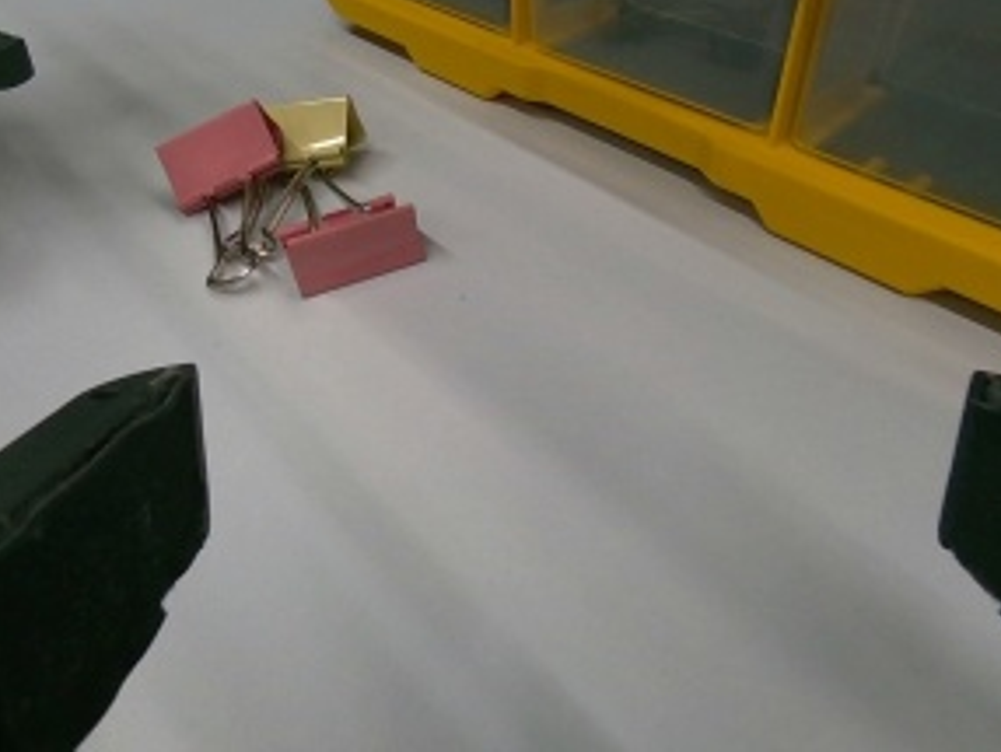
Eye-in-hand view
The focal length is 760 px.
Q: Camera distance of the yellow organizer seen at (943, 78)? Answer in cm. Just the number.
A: 20.4
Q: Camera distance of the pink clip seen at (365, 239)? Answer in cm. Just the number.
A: 24.0
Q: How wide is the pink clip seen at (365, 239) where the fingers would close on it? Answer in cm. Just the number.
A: 2.2
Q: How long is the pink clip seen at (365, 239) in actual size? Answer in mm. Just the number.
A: 40
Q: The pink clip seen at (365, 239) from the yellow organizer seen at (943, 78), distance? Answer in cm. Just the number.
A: 17.0
